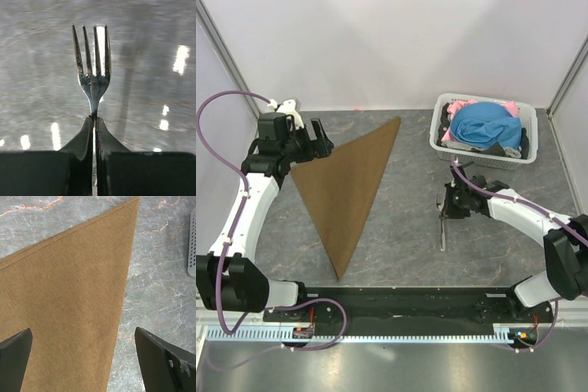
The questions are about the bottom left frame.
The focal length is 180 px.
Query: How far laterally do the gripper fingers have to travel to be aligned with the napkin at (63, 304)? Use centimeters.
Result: left 4.2 centimeters
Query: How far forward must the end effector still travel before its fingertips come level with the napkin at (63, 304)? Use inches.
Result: 6.7 inches
